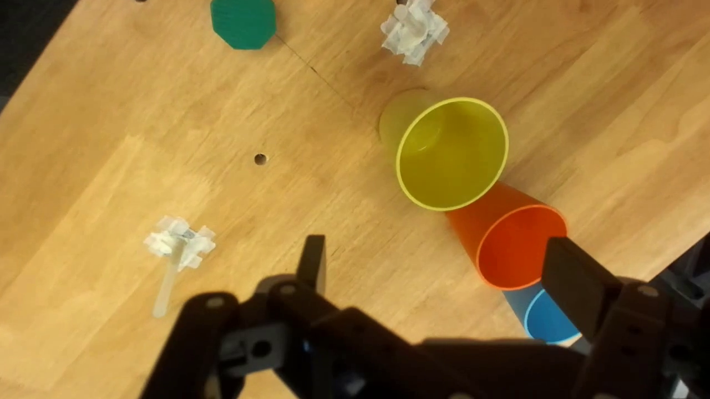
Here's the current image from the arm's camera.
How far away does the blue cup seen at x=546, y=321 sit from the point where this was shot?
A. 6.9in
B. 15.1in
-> B.
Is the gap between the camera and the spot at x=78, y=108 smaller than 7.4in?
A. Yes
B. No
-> B.
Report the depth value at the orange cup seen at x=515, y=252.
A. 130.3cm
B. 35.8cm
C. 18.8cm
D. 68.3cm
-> B.
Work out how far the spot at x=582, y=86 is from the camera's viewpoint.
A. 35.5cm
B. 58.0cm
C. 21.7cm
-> A.
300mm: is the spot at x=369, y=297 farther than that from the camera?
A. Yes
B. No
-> A.
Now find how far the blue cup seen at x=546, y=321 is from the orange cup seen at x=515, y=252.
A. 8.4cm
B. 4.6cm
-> A.
